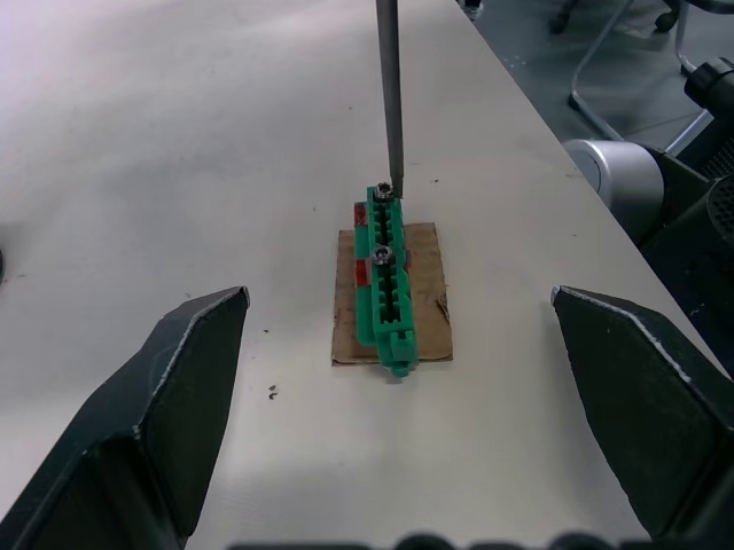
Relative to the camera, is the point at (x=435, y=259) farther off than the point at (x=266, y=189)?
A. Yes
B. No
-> B
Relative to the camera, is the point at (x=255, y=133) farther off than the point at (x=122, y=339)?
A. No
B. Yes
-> B
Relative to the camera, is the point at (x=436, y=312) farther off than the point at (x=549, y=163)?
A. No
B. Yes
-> A
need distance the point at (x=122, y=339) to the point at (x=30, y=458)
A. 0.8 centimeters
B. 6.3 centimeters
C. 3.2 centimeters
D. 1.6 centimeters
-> C
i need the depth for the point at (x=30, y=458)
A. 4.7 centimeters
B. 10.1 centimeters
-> B
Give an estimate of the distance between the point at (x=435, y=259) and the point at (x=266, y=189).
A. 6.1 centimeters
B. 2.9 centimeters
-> A
